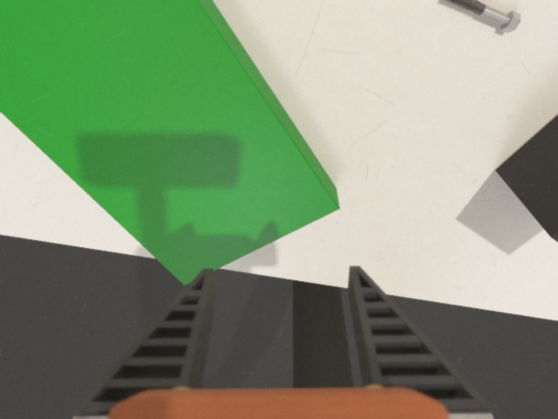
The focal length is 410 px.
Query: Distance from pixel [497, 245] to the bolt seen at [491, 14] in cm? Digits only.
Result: 15.0
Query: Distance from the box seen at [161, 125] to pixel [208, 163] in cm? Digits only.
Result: 3.0
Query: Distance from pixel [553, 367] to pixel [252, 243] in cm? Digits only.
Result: 150.8
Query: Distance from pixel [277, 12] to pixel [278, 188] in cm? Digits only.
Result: 8.7
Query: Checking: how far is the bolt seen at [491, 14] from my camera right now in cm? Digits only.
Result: 18.9
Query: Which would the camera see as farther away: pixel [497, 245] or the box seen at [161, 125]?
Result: pixel [497, 245]
